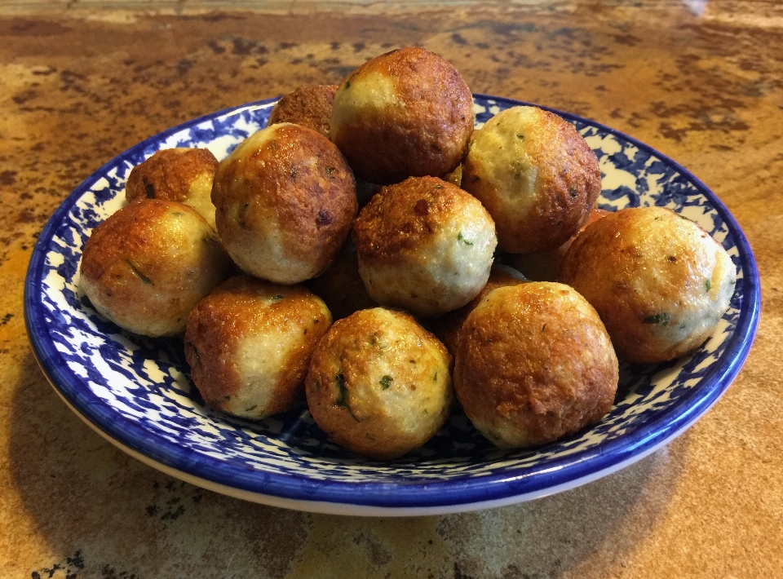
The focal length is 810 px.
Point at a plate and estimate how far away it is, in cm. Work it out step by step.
Position in the image: (293, 443)
Edges: (42, 363), (744, 357)
Size in the image = √((744 − 42)² + (363 − 357)²) = 702 px
Physical size ≈ 19.5 cm
Depth = focal length × physical size ÷ size in the image = 810 × 19.5 ÷ 702 = 22.5 cm
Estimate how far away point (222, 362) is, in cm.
22.9
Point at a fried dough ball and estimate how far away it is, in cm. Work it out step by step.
Position in the image: (652, 280)
Edges: (578, 236), (717, 321)
Size in the image = √((717 − 578)² + (321 − 236)²) = 163 px
Physical size ≈ 4.6 cm
Depth = focal length × physical size ÷ size in the image = 810 × 4.6 ÷ 163 = 22.9 cm
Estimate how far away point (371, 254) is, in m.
0.23
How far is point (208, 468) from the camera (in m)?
0.19
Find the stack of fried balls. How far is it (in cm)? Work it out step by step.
Position in the image: (404, 267)
Edges: (90, 238), (732, 292)
Size in the image = √((732 − 90)² + (292 − 238)²) = 644 px
Physical size ≈ 18.6 cm
Depth = focal length × physical size ÷ size in the image = 810 × 18.6 ÷ 644 = 23.4 cm
